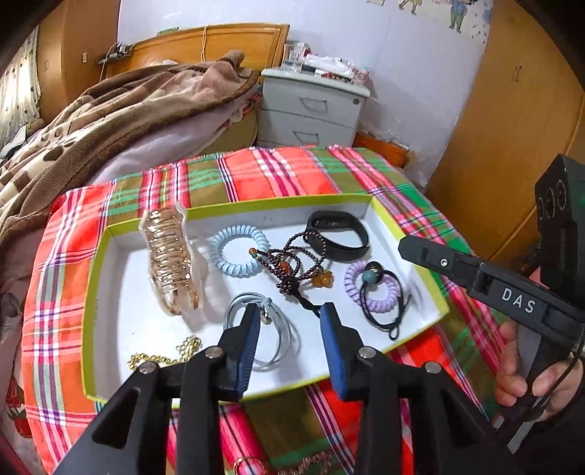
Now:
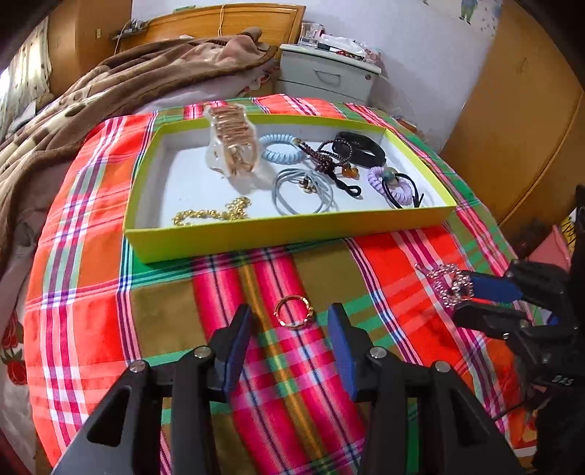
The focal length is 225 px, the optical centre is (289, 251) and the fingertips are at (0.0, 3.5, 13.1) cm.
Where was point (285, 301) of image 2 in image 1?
[246, 459]
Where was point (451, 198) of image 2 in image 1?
[445, 303]
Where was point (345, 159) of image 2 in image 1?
[318, 255]
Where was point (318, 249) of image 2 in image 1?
[278, 408]
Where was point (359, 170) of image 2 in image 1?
[334, 271]
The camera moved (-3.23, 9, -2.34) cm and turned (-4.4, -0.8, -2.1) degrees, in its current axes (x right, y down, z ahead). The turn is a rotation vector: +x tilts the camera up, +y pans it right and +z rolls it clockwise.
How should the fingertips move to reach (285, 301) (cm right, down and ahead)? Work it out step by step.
Same point in image 1: (246, 459)
Lens distortion: too large to triangulate
Estimated depth ≈ 13.4 cm
Right of the camera = (x - centre x) * depth / focal length = (285 - 289) * 13.4 / 225 = -0.2 cm
Down from the camera = (y - centre y) * depth / focal length = (301 - 251) * 13.4 / 225 = 3.0 cm
From the fingertips = (right, down, depth) - fingertips = (-0.2, 3.0, 13.4) - (0.0, 3.5, 13.1) = (-0.2, -0.5, 0.3) cm
Between the fingers? yes
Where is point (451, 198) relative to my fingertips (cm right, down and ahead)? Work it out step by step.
Same point in image 1: (445, 303)
Lens distortion: too large to triangulate
Estimated depth ≈ 18.0 cm
Right of the camera ≈ 16.4 cm
Down from the camera ≈ -5.3 cm
From the fingertips = (right, down, depth) - fingertips = (16.4, -5.3, 18.0) - (0.0, 3.5, 13.1) = (16.4, -8.8, 4.9) cm
Between the fingers? no
